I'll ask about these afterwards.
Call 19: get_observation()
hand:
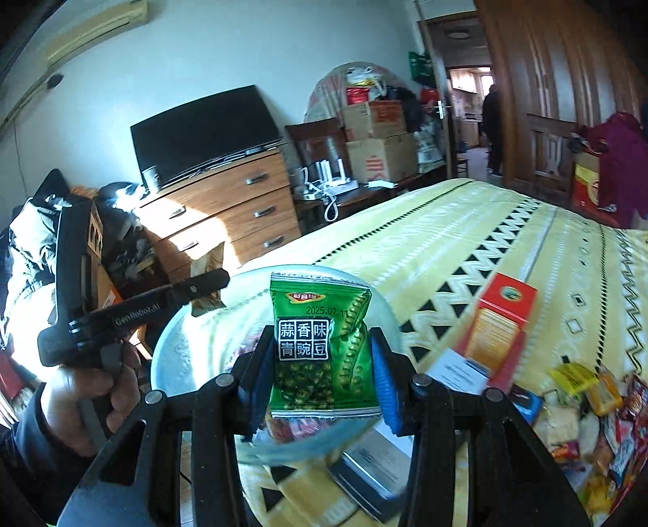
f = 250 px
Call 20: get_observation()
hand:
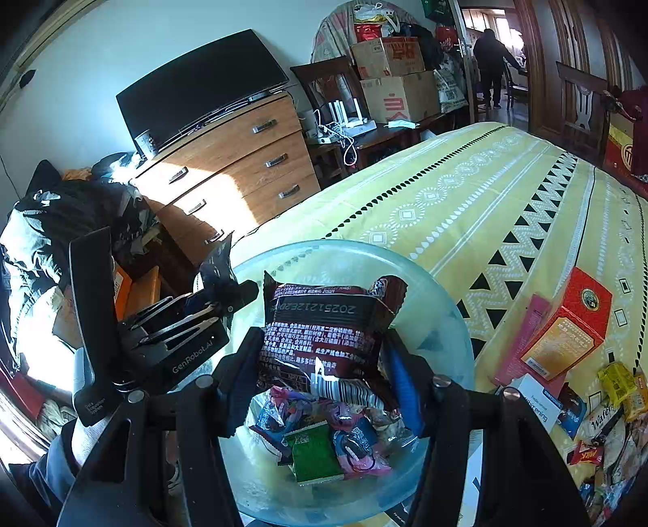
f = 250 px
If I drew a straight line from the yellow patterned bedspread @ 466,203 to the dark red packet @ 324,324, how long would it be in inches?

It's about 21.8in.

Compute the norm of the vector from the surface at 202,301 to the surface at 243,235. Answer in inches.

Somewhere around 40.8in.

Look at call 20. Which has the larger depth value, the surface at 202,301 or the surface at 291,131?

Looks like the surface at 291,131.

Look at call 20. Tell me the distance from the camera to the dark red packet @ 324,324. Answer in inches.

Its depth is about 4.0in.

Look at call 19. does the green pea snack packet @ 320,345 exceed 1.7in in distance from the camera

Yes.

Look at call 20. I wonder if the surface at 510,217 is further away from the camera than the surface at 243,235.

No.

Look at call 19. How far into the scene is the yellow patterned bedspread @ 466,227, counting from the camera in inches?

It's about 27.3in away.

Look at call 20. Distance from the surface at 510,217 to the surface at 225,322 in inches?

Close to 23.1in.

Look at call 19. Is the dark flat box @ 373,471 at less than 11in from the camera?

Yes.

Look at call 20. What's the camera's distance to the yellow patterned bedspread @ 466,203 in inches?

I'd say 19.7in.

